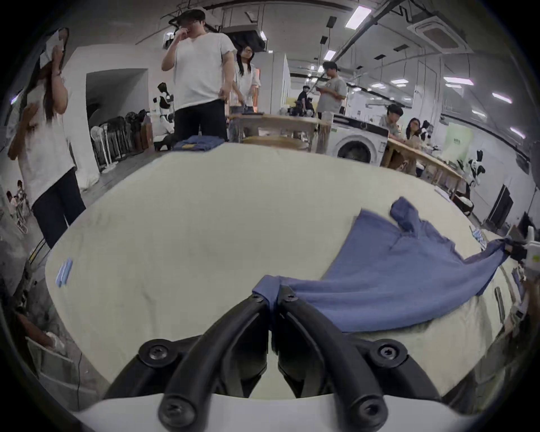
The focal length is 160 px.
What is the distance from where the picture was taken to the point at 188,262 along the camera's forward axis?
25.2 cm

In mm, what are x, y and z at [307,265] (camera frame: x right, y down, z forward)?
(66, 86, 270)

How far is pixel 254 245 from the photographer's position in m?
0.298

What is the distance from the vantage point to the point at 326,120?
1261mm

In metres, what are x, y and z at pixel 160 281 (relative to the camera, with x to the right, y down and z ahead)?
(-0.185, 0.109, 0.214)

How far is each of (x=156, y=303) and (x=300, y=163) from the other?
723 millimetres

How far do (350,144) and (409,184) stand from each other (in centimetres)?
71.9

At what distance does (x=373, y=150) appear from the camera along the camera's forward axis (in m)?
1.228

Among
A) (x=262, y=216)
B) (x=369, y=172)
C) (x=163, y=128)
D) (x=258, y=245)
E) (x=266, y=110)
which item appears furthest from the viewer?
(x=266, y=110)

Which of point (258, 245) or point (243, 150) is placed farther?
point (243, 150)

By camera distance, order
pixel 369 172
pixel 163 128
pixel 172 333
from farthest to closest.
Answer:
pixel 163 128
pixel 369 172
pixel 172 333

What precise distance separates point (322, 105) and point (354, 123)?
1.079 meters

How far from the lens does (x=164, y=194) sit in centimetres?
41.5

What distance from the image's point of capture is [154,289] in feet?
0.659

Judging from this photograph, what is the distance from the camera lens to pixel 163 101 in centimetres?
221.0

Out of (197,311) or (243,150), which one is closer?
(197,311)

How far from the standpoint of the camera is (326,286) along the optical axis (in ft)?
0.643

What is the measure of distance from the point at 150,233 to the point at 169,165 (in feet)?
1.473

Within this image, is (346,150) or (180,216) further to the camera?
(346,150)

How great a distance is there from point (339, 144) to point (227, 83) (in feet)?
3.468

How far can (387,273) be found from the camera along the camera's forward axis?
212mm

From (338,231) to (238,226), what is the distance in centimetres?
22.5

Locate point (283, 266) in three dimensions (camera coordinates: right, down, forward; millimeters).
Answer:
(22, 86, 266)
